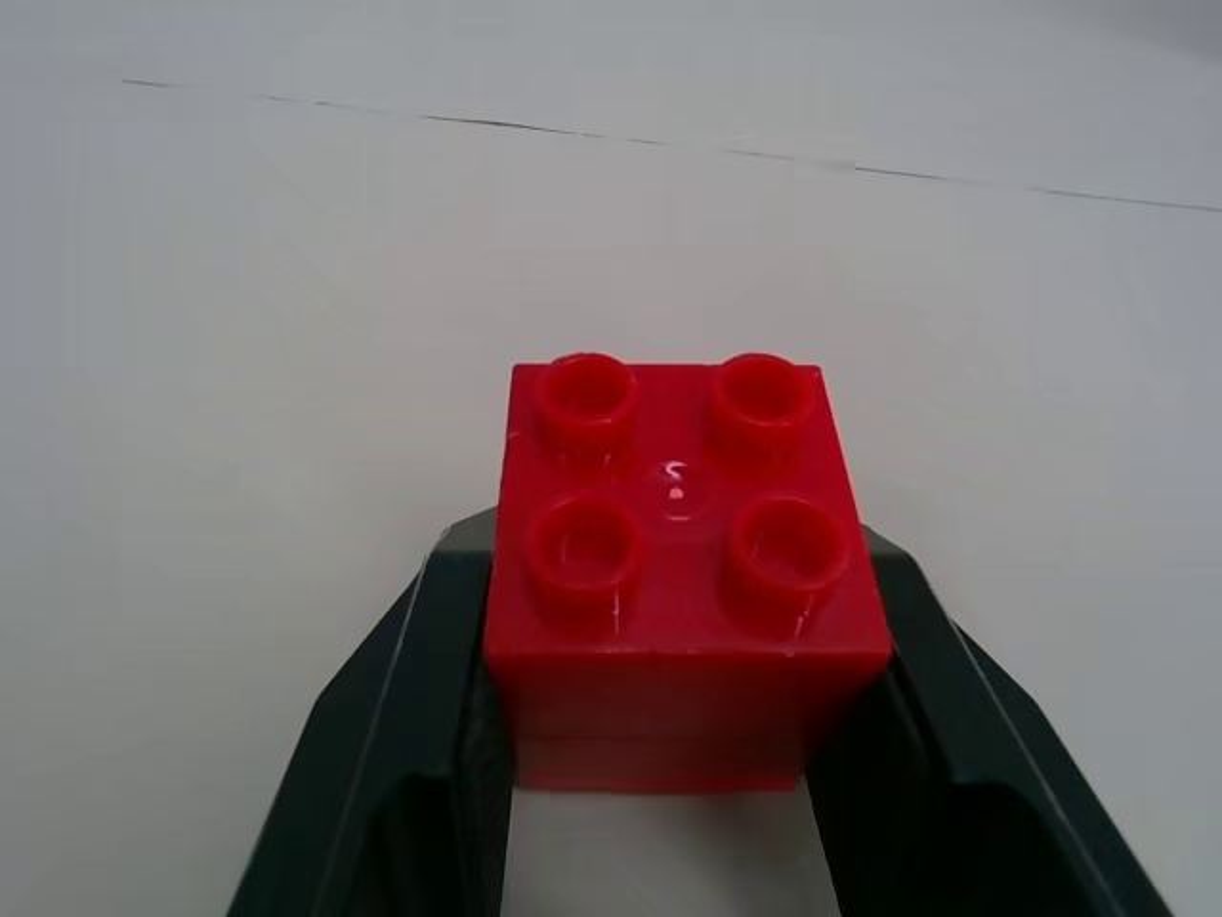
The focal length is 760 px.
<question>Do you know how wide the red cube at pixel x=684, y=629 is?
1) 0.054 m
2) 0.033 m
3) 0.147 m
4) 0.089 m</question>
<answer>2</answer>
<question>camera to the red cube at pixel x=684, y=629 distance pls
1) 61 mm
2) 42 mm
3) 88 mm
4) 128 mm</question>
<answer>1</answer>
